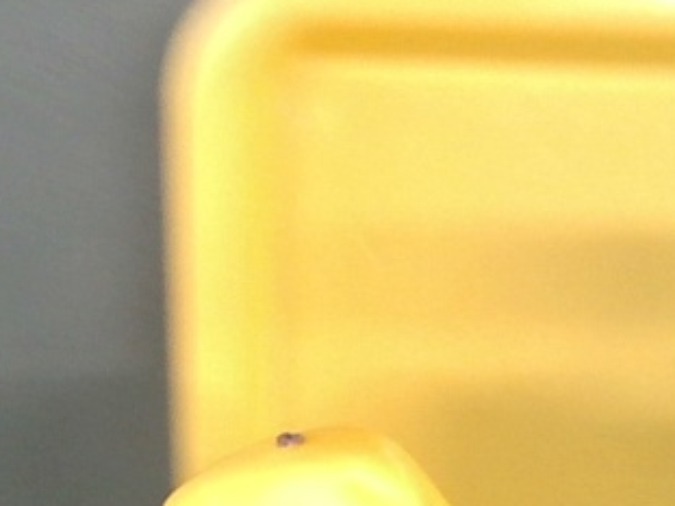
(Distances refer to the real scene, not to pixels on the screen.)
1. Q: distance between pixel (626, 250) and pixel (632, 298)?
Around 16 millimeters
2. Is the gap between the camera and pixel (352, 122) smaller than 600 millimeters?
Yes
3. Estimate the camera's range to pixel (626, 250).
Around 265 millimeters
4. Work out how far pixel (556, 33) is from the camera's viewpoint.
Around 239 millimeters
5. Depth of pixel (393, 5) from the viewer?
Around 230 millimeters
